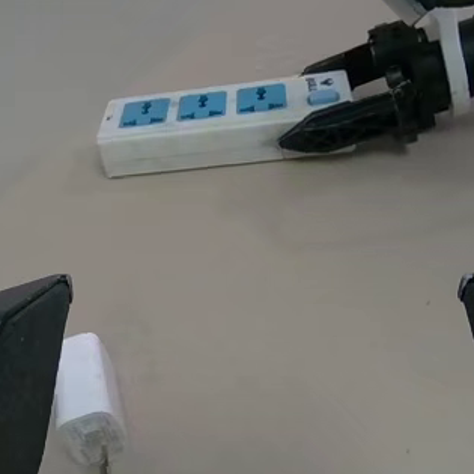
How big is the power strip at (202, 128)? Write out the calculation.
True size ≈ 13.8 cm
Edges: (96, 142), (307, 115)
Apparent size = sqrt((307 - 96)^2 + (142 - 115)^2) = 213 px
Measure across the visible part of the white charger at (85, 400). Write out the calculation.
True size ≈ 6.0 cm
Edges: (75, 334), (96, 468)
Apparent size = sqrt((96 - 75)^2 + (468 - 334)^2) = 136 px
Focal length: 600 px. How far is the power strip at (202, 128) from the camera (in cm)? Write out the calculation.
Depth = focal length * true size / apparent size = 600 * 13.8 / 213 = 38.9 cm
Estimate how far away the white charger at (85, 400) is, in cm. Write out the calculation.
Depth = focal length * true size / apparent size = 600 * 6.0 / 136 = 26.5 cm
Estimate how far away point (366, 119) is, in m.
0.36
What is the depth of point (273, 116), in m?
0.38
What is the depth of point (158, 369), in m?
0.29
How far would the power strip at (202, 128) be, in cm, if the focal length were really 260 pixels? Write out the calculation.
Depth = focal length * true size / apparent size = 260 * 13.8 / 213 = 16.8 cm
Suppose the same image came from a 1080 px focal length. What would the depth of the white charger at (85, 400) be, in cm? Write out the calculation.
Depth = focal length * true size / apparent size = 1080 * 6.0 / 136 = 47.6 cm
